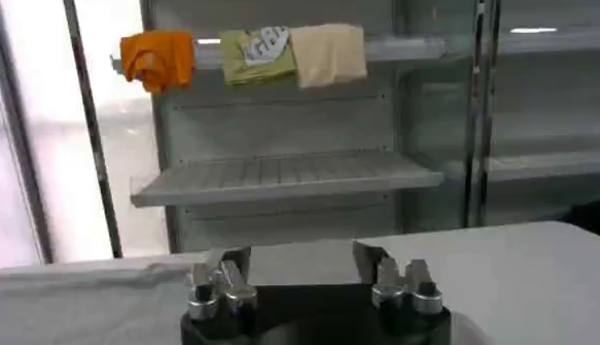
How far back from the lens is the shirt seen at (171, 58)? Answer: 0.87 m.
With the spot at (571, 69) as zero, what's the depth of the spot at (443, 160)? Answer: -0.32 m.
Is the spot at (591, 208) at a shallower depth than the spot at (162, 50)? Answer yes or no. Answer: No.
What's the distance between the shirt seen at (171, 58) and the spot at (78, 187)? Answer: 1.03 m.
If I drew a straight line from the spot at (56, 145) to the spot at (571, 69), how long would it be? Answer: 2.19 m.
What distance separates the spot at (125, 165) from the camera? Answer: 1.52 m.
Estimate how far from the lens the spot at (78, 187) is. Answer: 1.54 m.
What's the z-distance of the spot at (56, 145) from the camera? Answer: 1.50 m.
